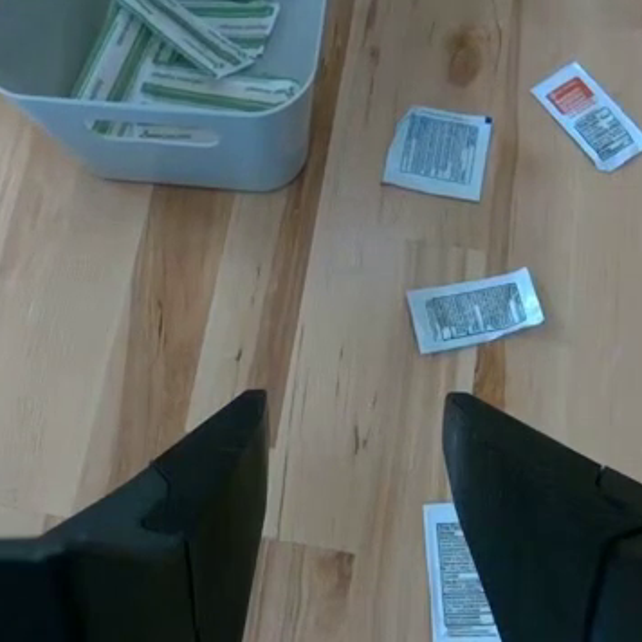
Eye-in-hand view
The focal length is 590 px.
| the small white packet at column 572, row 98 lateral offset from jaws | Right: 130 millimetres |
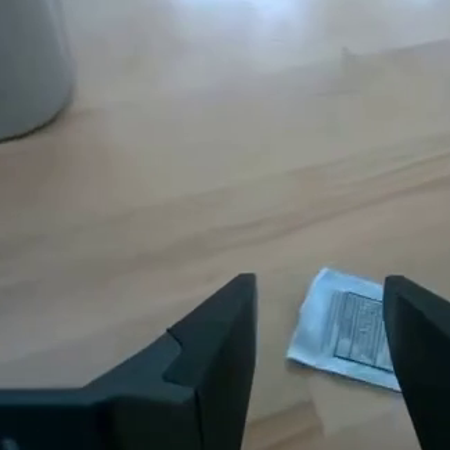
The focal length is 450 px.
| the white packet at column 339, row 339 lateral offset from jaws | Right: 7 millimetres |
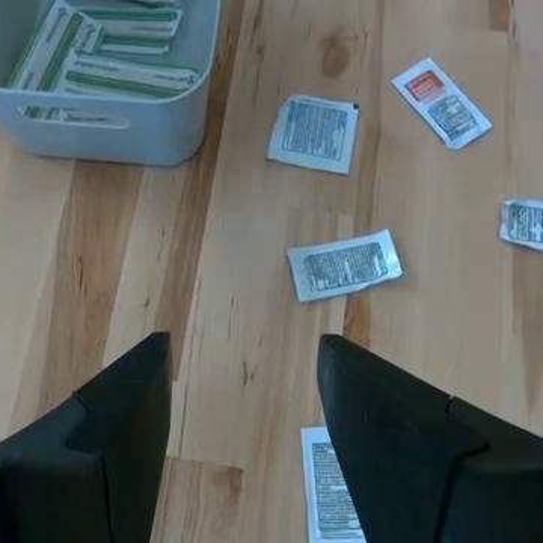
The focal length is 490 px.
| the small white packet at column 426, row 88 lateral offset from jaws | Right: 130 millimetres |
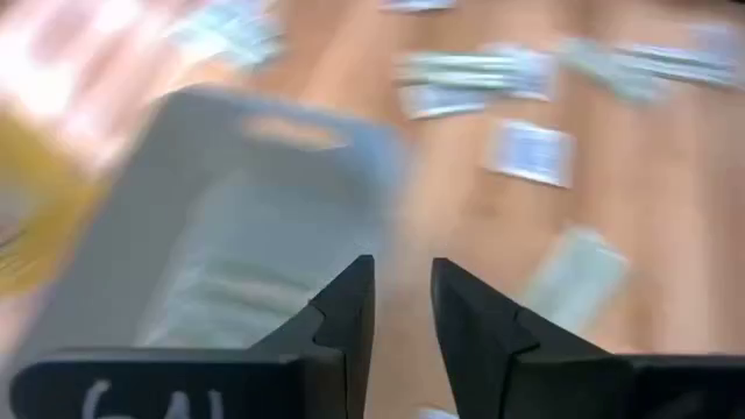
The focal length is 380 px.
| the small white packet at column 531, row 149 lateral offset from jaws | Right: 109 millimetres |
